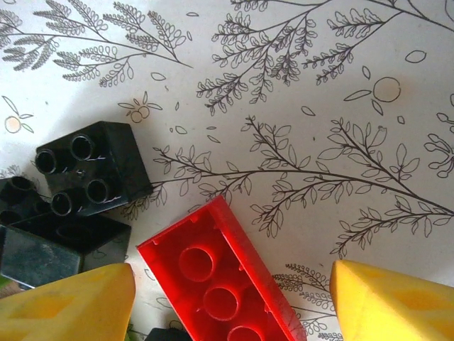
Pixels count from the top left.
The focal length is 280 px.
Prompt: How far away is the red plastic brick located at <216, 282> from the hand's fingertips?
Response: 0.6cm from the fingertips.

